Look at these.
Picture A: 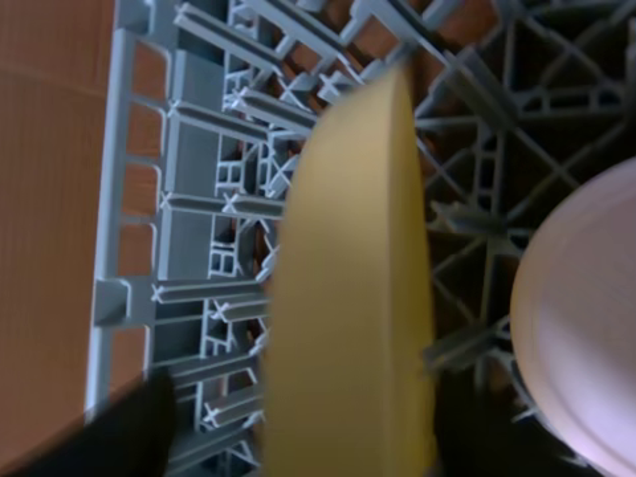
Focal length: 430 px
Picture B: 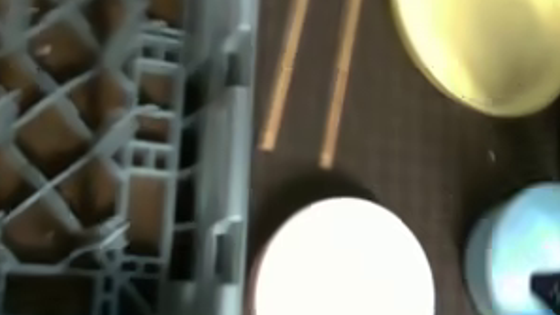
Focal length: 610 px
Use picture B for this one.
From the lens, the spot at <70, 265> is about 33 cm away.
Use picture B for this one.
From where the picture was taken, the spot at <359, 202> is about 37 cm away.
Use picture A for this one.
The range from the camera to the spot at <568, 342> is 13 cm.
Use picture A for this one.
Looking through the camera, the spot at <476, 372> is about 22 cm away.
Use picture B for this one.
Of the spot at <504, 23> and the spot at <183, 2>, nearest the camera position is the spot at <183, 2>.
